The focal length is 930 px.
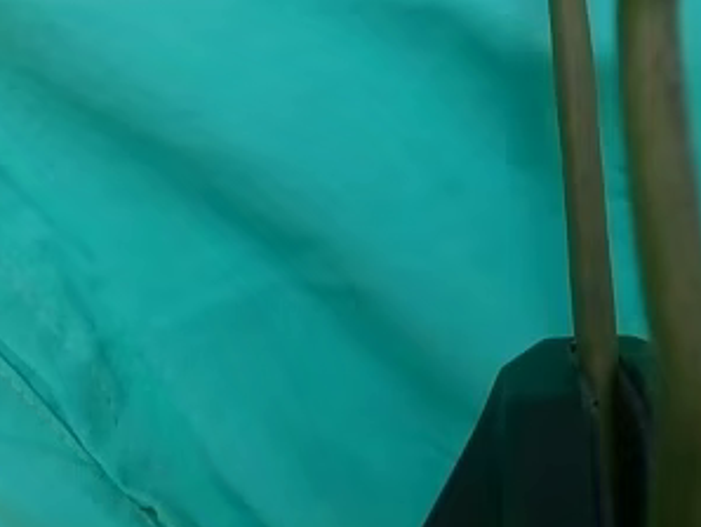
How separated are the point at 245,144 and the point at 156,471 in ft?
0.161

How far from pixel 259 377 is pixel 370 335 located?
0.018 metres

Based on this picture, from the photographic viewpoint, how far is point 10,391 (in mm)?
140

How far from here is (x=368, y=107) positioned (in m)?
0.132

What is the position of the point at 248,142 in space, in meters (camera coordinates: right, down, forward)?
(-0.014, -0.017, 0.133)

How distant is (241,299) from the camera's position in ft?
0.454

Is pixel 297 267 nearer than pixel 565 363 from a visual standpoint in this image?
No

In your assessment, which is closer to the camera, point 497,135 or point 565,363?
point 565,363

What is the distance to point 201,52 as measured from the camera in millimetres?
135

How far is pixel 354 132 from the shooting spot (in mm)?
132

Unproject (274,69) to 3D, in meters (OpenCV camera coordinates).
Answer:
(-0.010, -0.027, 0.134)

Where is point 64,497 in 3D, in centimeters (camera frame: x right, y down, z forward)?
(-4.1, 3.4, 14.0)

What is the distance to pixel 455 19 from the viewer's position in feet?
0.424

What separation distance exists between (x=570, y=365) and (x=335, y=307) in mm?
58

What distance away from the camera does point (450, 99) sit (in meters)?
0.131

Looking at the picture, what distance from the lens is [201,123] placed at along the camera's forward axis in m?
0.134

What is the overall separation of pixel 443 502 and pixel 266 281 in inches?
2.79

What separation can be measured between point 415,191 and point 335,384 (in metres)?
0.030

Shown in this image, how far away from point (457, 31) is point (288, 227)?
36 millimetres

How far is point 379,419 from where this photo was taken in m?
0.135
